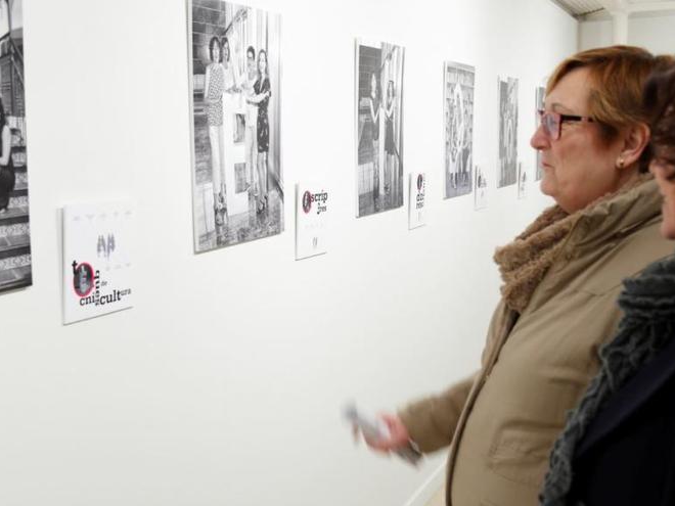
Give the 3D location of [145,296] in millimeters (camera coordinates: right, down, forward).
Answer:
(-500, 115, 2018)

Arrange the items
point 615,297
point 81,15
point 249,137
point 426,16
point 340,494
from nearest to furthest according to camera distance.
point 615,297 < point 81,15 < point 249,137 < point 340,494 < point 426,16

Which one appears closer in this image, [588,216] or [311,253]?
[588,216]

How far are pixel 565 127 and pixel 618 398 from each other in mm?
815

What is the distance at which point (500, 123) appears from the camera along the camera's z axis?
5276mm

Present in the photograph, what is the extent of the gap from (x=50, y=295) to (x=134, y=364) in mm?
352

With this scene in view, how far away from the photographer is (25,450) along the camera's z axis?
1695 millimetres

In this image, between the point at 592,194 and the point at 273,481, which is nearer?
the point at 592,194

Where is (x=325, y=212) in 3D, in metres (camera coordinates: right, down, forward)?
(-0.04, -0.15, 2.88)

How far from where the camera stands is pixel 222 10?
7.26 ft

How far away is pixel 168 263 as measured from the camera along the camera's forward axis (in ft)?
6.86

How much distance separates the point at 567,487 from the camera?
3.46 feet

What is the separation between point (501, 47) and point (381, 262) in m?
2.46

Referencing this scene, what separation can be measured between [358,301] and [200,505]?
1.17m

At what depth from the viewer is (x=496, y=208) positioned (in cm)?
526

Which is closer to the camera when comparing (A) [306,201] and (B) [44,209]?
(B) [44,209]

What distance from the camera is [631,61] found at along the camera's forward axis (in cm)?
163

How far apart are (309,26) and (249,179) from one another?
0.66 meters

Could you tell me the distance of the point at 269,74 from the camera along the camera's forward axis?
2.47 metres

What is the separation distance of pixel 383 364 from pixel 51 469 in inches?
75.2

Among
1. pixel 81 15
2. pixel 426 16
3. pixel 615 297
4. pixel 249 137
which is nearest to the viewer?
pixel 615 297

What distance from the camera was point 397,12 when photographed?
3.45 meters

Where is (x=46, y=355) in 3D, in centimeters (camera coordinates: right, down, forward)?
(-65, 23, 172)
